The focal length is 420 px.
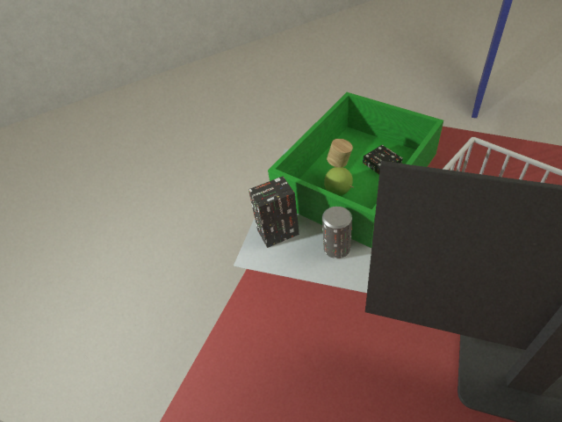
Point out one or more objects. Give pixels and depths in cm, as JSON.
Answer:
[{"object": "monitor", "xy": [518, 283], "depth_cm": 58.4}, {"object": "box", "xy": [275, 211], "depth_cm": 96.3}, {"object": "cylinder", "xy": [339, 152], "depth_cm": 106.4}, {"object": "can", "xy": [336, 231], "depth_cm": 92.1}]

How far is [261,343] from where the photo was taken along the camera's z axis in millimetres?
878

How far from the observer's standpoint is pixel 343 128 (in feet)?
4.306

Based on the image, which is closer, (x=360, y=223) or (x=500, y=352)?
(x=500, y=352)

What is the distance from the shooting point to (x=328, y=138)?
125.1cm

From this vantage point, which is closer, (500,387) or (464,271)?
(464,271)

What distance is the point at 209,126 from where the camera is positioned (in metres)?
2.555

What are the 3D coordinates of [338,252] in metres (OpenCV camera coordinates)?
(0.136, 0.098, 0.979)

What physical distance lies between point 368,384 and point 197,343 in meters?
0.967

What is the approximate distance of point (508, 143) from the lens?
121.2 centimetres

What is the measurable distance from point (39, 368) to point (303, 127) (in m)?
1.746

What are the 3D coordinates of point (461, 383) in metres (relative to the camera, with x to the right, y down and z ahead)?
(0.338, 0.323, 0.775)

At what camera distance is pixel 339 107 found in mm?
1228

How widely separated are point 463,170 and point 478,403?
0.604 meters

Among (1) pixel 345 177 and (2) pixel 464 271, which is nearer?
(2) pixel 464 271

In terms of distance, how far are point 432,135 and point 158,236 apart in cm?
138.1

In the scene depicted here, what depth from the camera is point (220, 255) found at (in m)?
1.885

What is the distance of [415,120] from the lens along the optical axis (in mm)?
1162
